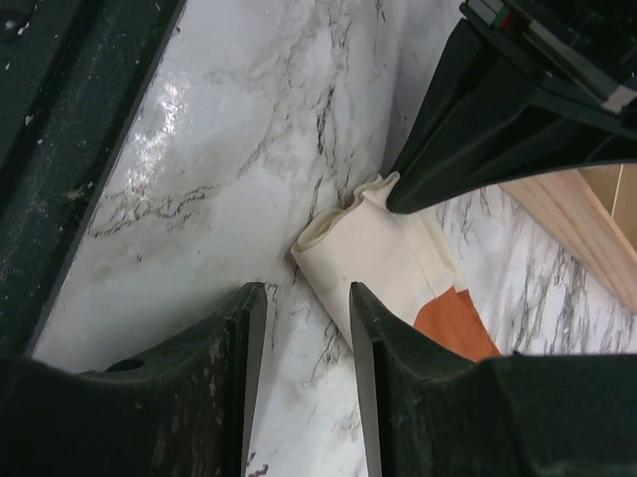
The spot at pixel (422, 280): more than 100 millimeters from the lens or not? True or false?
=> True
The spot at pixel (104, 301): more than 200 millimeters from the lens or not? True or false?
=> False
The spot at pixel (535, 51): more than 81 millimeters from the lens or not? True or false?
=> True
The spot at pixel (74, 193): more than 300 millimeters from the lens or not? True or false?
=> False
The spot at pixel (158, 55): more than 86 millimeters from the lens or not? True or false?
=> True
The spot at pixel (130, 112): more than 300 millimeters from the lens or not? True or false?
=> False
